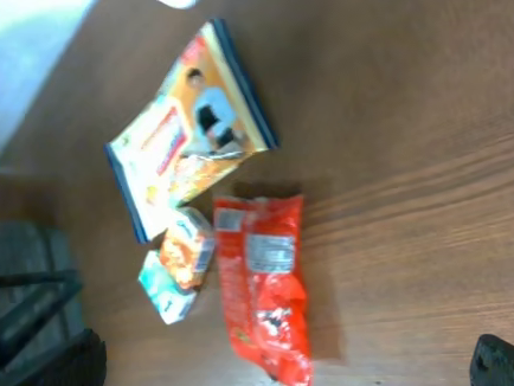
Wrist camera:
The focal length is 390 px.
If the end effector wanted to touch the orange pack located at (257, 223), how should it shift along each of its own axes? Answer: 26 millimeters to the left / 73 millimeters down / 221 millimeters forward
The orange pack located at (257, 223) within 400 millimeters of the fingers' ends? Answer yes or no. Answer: yes
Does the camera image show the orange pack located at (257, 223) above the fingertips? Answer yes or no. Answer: yes
